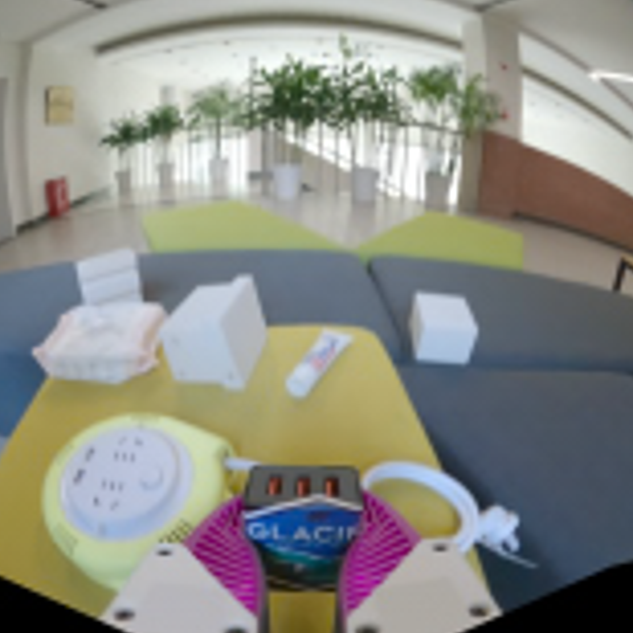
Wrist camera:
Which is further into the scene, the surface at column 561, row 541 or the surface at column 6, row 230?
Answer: The surface at column 6, row 230.
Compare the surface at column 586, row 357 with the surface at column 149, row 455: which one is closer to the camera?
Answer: The surface at column 149, row 455.
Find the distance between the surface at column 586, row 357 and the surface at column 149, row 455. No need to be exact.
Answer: 667 millimeters.
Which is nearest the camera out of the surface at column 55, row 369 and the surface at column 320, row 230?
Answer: The surface at column 55, row 369.
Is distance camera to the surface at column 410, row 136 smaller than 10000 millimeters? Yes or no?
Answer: Yes.
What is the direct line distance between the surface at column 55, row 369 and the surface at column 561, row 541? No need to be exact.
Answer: 561 millimeters.
